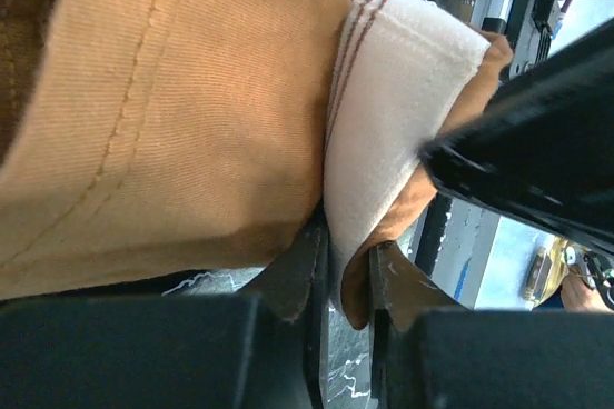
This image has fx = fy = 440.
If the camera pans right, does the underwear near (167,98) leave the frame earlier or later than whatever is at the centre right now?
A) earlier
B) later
A)
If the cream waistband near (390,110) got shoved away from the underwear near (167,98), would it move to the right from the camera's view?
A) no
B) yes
B)
